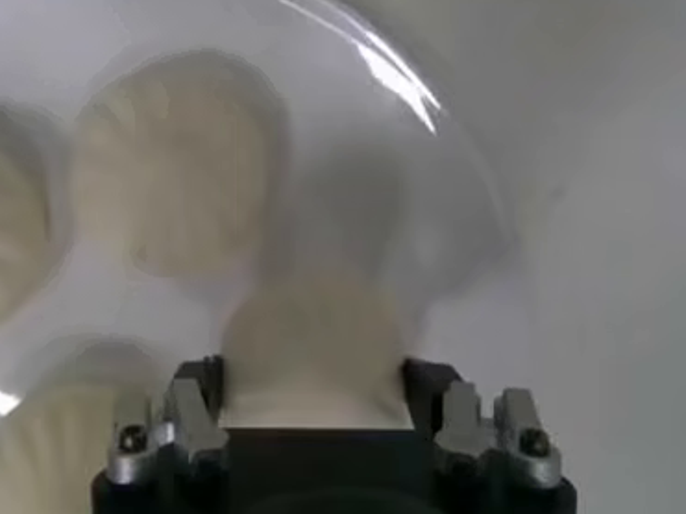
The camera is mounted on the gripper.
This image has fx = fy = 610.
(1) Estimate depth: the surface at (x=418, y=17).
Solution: about 28.5 centimetres
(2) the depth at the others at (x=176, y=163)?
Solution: about 24.8 centimetres
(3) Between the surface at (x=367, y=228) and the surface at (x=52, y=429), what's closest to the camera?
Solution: the surface at (x=52, y=429)
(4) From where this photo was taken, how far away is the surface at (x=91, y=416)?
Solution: about 23.0 centimetres
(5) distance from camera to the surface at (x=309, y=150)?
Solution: about 26.5 centimetres
